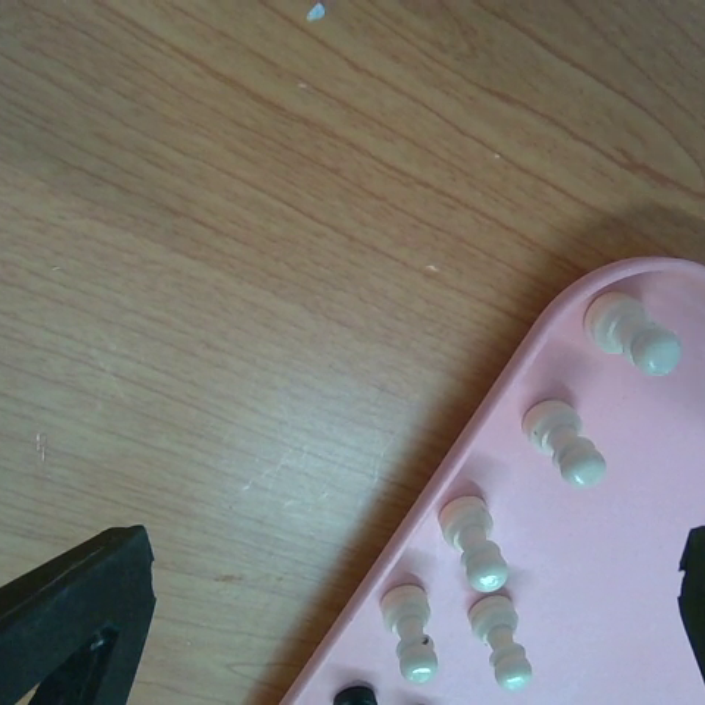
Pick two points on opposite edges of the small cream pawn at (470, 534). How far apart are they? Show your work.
True span ≈ 2.8 cm
Endpoints: (458, 498), (489, 591)
Span in the image = sqrt((489 - 458)^2 + (591 - 498)^2) = 98 px
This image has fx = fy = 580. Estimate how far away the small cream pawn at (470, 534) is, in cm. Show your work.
Distance = focal length * true span / span in the image = 580 * 2.8 / 98 = 16.6 cm
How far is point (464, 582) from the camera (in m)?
0.191
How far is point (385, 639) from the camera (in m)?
0.195
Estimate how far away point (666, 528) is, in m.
0.197
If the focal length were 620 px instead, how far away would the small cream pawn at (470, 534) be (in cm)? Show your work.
Distance = focal length * true span / span in the image = 620 * 2.8 / 98 = 17.7 cm
